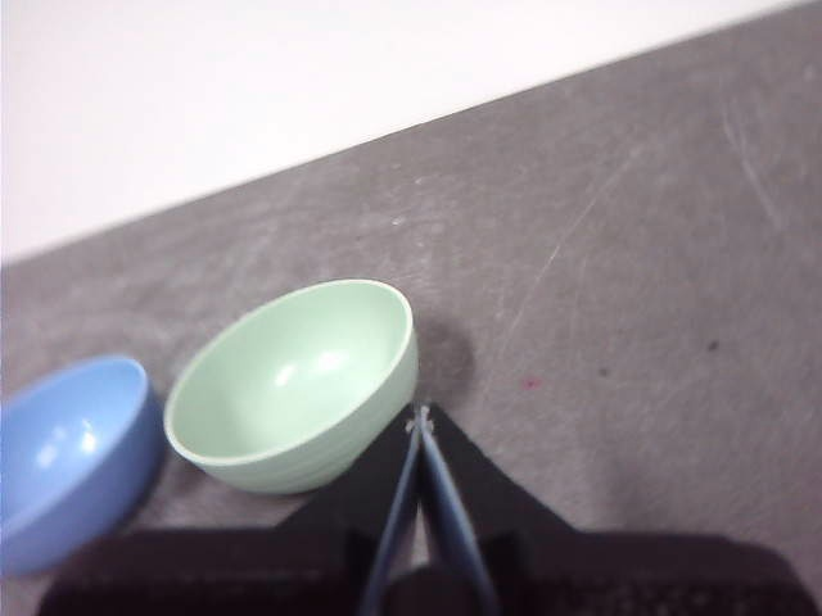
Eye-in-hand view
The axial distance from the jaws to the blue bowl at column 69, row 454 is 20.5 centimetres.
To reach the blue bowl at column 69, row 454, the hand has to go left.
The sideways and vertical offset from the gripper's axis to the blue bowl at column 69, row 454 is 23.0 centimetres to the left and 15.7 centimetres down.
